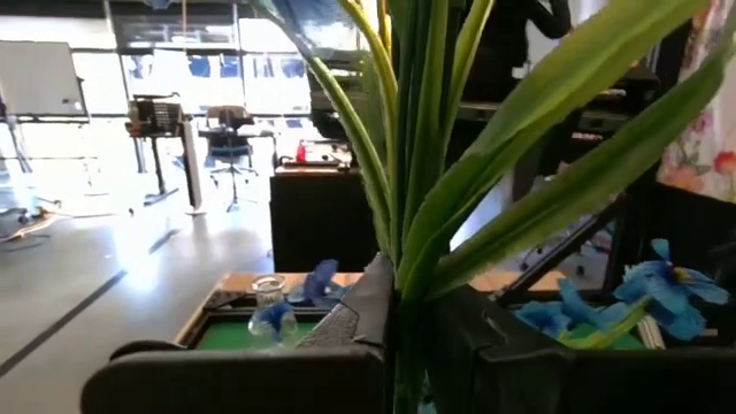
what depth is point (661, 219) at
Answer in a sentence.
Relative to the camera, point (661, 219) sits at a depth of 245.7 centimetres.
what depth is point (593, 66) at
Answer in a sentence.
Relative to the camera, point (593, 66) sits at a depth of 7.6 centimetres.
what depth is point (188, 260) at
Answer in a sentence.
Relative to the camera, point (188, 260) sits at a depth of 285.8 centimetres.
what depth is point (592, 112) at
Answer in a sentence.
Relative to the camera, point (592, 112) sits at a depth of 18.5 centimetres.
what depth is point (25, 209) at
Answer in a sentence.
Relative to the camera, point (25, 209) sits at a depth of 355.0 centimetres.
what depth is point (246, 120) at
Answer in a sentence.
Relative to the camera, point (246, 120) sits at a depth of 406.8 centimetres.
